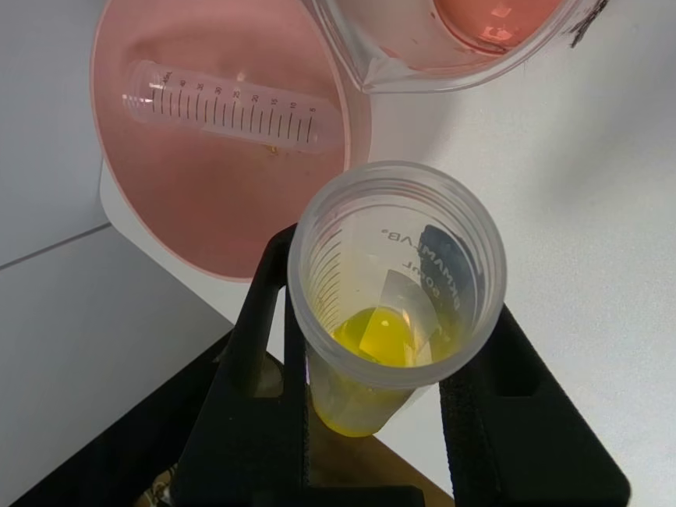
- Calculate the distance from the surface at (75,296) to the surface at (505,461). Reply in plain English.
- It's about 18.3 inches.
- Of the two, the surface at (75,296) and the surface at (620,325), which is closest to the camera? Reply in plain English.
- That's the surface at (620,325).
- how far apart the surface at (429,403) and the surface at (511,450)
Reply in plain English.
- Approximately 10.6 inches.
